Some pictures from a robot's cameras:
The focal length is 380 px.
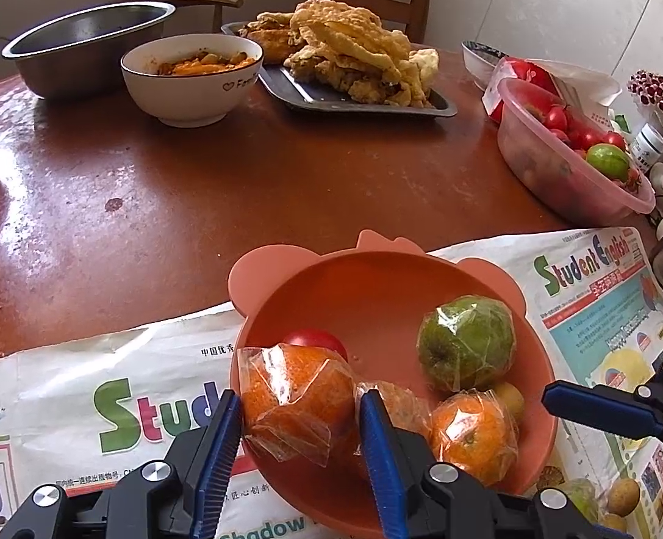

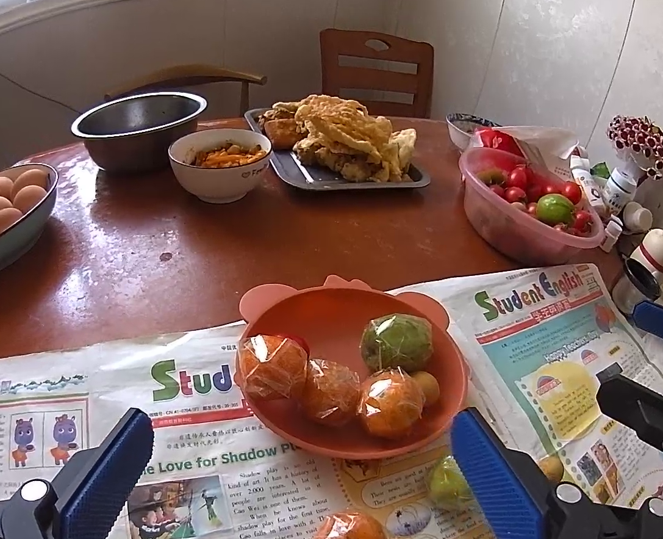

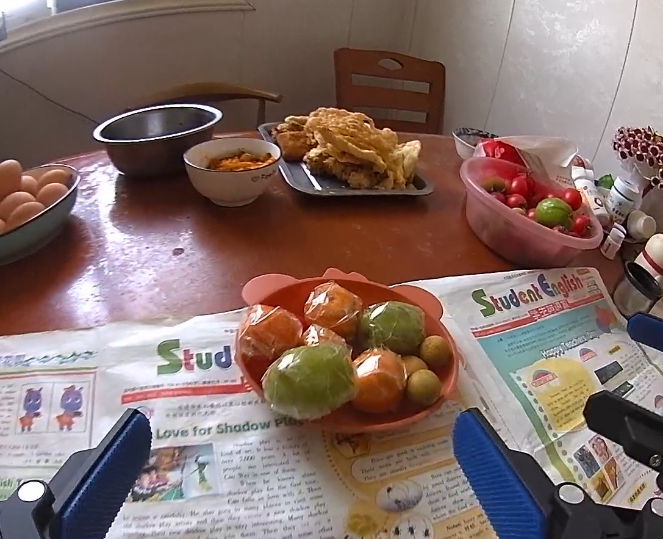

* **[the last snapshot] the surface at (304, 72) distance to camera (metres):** 1.214
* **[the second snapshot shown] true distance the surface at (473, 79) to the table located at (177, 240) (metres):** 1.086
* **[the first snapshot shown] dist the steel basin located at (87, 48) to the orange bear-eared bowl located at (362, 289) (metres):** 0.302
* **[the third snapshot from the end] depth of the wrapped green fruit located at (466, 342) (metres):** 0.151
